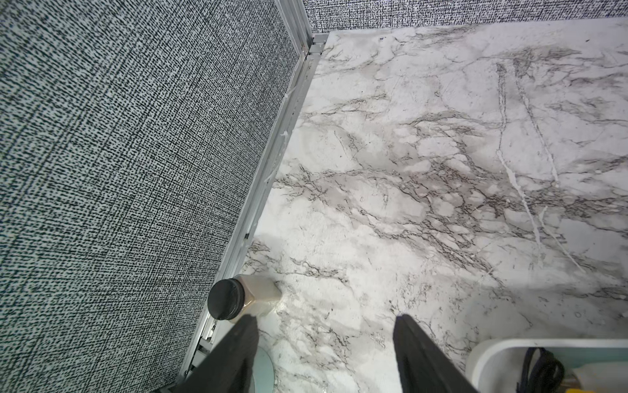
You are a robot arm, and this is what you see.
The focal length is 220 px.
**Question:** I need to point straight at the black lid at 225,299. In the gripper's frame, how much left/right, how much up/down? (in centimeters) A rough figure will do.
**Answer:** Left: 11 centimeters; down: 12 centimeters.

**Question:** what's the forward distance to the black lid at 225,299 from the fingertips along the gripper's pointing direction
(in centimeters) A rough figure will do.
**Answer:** About 11 centimeters.

